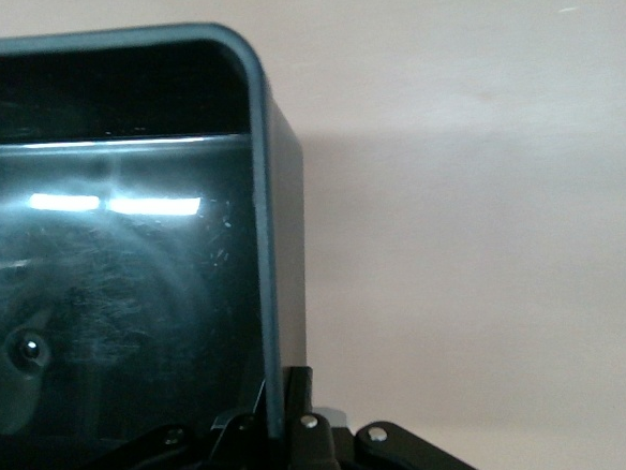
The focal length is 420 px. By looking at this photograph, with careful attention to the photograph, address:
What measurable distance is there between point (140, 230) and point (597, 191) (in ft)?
1.12

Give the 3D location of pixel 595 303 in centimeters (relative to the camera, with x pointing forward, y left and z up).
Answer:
(35.5, -24.6, -5.9)

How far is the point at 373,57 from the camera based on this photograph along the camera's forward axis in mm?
319

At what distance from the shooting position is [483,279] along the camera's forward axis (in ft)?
1.17

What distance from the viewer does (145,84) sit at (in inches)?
4.77

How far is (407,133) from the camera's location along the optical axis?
33.2 cm

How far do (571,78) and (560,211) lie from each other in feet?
0.34

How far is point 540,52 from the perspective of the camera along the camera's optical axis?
30.9 cm

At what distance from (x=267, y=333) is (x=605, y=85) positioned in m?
0.34

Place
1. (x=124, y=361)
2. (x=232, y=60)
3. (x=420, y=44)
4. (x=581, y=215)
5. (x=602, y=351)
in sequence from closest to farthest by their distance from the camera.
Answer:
(x=232, y=60) < (x=124, y=361) < (x=420, y=44) < (x=581, y=215) < (x=602, y=351)

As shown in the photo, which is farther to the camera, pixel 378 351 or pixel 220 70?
pixel 378 351

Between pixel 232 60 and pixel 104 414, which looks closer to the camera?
pixel 232 60

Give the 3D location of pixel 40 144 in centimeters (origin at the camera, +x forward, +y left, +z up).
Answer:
(20.9, 13.8, 4.6)

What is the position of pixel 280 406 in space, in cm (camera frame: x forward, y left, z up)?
(11.8, 0.9, -4.9)

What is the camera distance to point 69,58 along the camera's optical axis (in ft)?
0.33

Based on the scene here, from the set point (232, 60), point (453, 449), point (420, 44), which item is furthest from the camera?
point (453, 449)

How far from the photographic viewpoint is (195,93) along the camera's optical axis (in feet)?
0.44

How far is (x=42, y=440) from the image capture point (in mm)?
221

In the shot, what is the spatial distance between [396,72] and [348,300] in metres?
0.20

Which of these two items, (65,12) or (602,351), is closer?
(65,12)

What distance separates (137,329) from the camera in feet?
0.69

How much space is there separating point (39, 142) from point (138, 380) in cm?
13.1

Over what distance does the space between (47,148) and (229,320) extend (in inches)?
4.99
